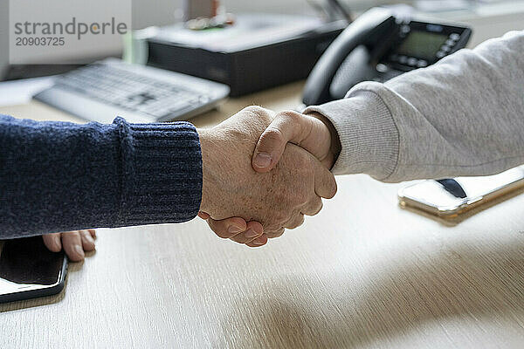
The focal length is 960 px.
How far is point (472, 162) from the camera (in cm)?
100.2
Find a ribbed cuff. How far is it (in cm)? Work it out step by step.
Position in the image: (160, 173)
Endpoints: (160, 123), (160, 222)
Apparent size = 222 - 123 = 99 px
Real size ≈ 9.0 cm
Distance from the camera = focal length · real size / apparent size = 960 · 9.0 / 99 = 87.3 cm
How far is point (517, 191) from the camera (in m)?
1.041
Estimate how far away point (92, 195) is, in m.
0.831
